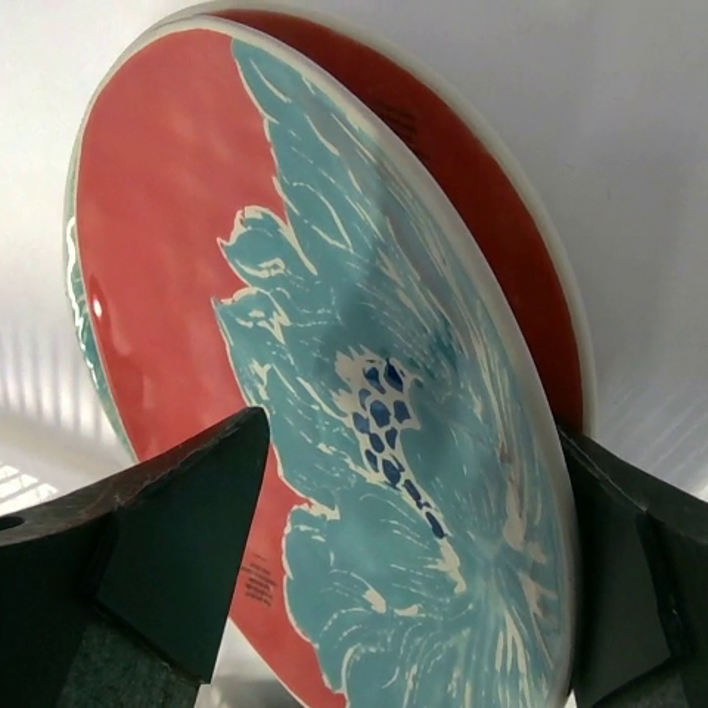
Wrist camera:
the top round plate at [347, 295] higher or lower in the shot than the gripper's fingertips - higher
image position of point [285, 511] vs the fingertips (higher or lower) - lower
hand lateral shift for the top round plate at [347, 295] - 0.5 inches to the left
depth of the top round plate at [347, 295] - 5.8 inches
